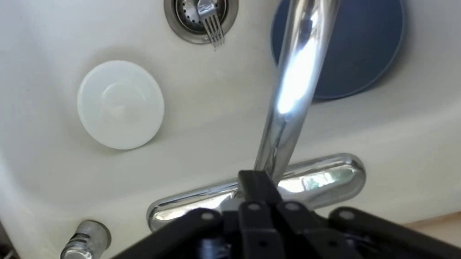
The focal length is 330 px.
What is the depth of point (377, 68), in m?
0.443
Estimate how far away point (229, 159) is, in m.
0.396
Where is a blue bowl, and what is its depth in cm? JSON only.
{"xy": [370, 19], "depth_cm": 44.1}
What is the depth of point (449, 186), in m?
0.362
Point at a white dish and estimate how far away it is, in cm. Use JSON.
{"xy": [121, 101], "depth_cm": 52.0}
